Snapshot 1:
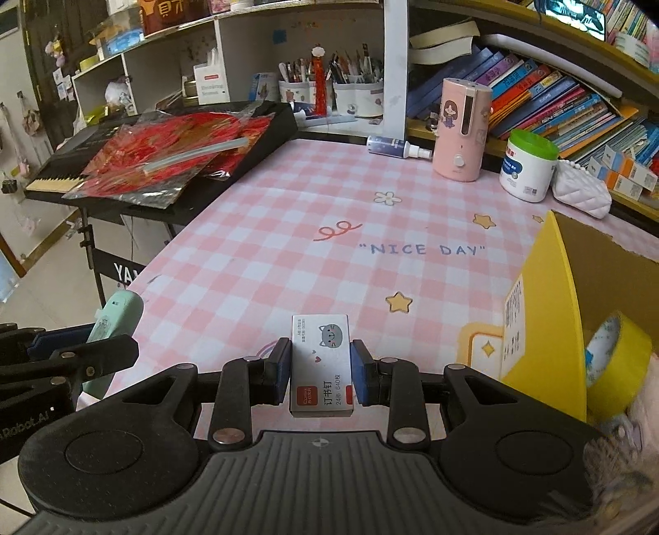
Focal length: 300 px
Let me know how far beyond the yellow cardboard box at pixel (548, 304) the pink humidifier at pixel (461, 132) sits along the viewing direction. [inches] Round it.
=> 9
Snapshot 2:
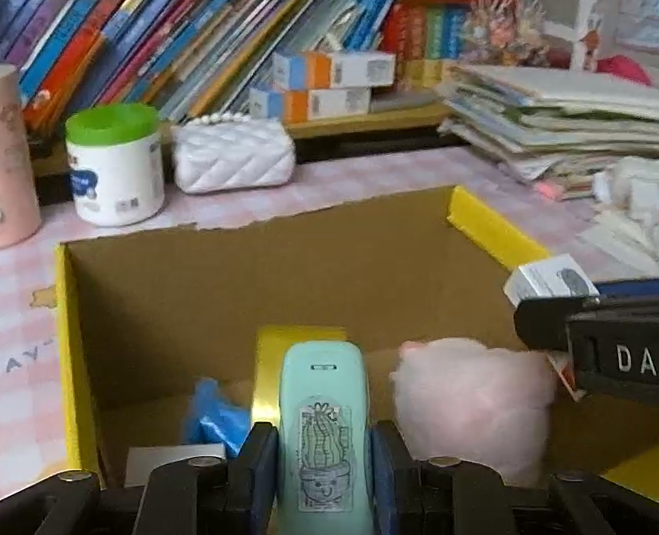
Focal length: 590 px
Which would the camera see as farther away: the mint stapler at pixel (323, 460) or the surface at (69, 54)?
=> surface at (69, 54)
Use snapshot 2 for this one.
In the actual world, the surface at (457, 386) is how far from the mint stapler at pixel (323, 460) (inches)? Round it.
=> 6
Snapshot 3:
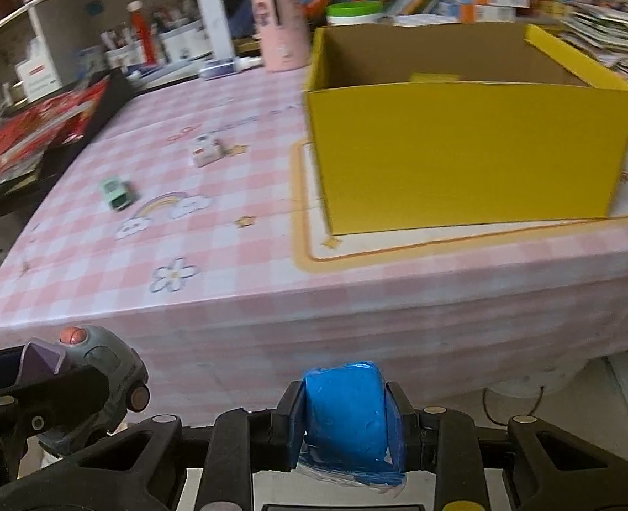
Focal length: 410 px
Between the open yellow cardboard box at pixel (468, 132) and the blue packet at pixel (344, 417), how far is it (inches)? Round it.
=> 8
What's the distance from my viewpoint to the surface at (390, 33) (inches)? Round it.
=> 16
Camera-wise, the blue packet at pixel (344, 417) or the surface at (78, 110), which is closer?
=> blue packet at pixel (344, 417)
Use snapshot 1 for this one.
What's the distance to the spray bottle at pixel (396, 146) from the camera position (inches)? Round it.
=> 20
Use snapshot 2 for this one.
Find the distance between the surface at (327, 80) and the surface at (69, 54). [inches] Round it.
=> 13
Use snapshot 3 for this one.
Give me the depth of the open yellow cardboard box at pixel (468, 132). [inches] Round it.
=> 10
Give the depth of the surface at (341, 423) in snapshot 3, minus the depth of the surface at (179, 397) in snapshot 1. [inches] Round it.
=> 2
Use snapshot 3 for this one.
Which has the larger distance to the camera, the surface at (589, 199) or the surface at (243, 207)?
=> surface at (243, 207)
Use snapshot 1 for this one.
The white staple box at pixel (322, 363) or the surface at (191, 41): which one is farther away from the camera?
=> surface at (191, 41)
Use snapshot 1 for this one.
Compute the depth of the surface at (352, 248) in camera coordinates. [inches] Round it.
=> 14
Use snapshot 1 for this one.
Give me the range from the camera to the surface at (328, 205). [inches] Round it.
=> 17
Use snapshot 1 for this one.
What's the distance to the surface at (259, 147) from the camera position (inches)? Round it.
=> 21
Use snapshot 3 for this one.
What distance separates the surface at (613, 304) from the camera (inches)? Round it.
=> 12
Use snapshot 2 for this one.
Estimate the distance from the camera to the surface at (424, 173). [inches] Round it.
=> 28
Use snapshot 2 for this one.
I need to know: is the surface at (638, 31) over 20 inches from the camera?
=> yes
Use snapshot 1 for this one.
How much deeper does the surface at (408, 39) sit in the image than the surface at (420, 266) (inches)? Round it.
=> 3
